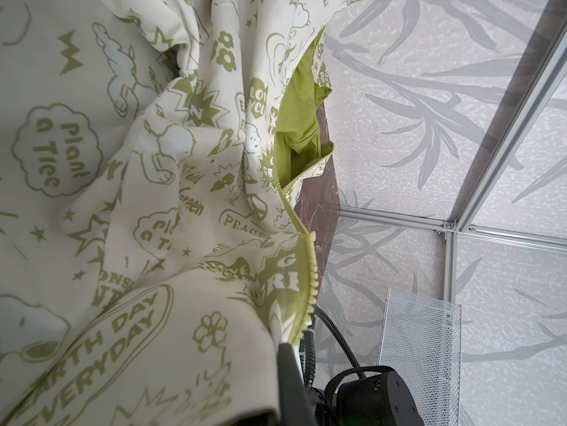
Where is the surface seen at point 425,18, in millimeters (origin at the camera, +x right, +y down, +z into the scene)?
(244, -312, 440)

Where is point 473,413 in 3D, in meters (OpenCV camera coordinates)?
(0.479, 0.473, 0.656)

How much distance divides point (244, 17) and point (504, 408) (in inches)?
37.20

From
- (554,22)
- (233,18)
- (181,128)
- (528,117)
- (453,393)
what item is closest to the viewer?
(181,128)

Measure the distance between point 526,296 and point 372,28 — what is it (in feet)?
2.626

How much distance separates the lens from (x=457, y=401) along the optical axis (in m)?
0.648

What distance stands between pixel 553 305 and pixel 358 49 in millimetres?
827

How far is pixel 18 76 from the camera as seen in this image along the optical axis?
106 mm

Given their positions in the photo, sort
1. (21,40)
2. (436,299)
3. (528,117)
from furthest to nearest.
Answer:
(436,299) → (528,117) → (21,40)

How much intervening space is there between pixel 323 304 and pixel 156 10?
859 mm

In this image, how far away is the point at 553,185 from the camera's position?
0.626m

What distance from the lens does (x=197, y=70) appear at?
175mm

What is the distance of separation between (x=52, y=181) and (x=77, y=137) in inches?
0.93

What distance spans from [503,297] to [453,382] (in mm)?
286

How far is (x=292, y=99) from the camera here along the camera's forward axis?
33.4 centimetres

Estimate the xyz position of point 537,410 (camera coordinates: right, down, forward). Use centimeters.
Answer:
(61.3, 44.5, 63.0)

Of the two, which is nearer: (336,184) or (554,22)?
(554,22)

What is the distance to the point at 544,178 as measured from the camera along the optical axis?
0.620m

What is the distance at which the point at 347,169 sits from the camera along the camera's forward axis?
820mm

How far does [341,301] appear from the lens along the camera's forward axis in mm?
865

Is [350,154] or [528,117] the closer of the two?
[528,117]

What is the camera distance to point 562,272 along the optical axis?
744 mm

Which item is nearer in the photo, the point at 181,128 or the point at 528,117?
the point at 181,128
